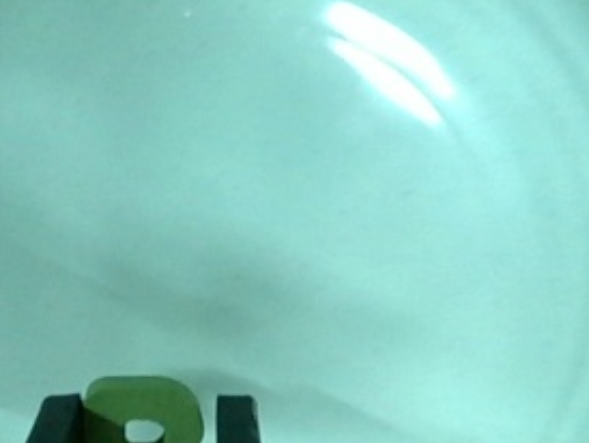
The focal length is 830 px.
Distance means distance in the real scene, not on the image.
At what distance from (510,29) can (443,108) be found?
1.9 centimetres

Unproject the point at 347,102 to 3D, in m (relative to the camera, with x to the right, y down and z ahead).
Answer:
(0.010, -0.023, 0.160)

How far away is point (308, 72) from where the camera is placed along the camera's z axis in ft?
0.52

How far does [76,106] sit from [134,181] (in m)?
0.02

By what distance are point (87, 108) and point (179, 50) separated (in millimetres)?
21

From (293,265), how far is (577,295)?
5.6cm

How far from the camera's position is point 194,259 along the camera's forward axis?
16.8 cm

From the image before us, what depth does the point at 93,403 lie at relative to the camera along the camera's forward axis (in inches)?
5.89

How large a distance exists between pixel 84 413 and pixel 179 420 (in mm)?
17

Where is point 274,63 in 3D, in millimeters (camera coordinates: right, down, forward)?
(-4, -30, 157)

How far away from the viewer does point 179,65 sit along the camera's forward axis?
0.511 feet

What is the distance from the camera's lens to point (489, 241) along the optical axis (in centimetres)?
17.0

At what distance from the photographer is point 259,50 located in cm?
15.6

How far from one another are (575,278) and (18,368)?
0.11 meters

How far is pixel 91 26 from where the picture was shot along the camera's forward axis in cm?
15.2

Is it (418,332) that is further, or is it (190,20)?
(418,332)

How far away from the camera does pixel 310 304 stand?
0.567 ft

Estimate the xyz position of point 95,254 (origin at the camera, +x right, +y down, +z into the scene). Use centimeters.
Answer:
(-4.0, 0.7, 16.6)

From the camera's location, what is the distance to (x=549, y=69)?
15.6cm
